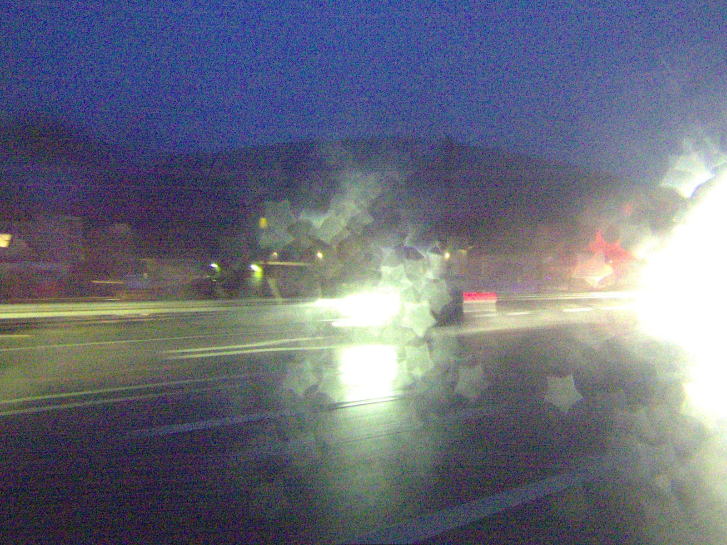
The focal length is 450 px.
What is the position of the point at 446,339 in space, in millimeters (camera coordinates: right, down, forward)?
(1831, 1406, 9724)

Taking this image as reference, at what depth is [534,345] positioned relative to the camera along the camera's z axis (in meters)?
9.22

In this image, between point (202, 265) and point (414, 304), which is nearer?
point (414, 304)

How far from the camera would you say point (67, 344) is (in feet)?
30.2

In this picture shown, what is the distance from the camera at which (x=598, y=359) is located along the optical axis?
25.0 feet

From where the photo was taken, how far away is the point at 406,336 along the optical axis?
10422 millimetres

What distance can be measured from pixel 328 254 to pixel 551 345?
45.2 metres

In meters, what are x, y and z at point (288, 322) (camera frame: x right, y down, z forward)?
(-2.22, 1.44, 13.49)

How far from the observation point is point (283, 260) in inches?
2545

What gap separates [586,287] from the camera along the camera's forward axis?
22.5 meters

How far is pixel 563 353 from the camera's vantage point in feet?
27.1

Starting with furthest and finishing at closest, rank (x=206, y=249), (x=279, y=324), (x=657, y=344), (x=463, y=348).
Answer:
(x=206, y=249), (x=279, y=324), (x=657, y=344), (x=463, y=348)

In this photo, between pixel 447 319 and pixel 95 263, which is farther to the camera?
pixel 95 263

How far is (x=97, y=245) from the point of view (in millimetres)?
43574

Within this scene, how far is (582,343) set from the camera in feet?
31.2

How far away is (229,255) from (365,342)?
33.8 m

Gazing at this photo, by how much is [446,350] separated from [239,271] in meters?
35.9

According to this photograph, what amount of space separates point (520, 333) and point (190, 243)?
139 feet

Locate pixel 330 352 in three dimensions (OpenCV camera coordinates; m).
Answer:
(-0.62, 1.45, 8.46)

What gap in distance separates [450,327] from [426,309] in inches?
40.2

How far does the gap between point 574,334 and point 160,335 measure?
10.0m

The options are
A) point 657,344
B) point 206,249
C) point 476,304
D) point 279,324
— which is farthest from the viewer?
point 206,249

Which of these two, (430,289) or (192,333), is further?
(430,289)
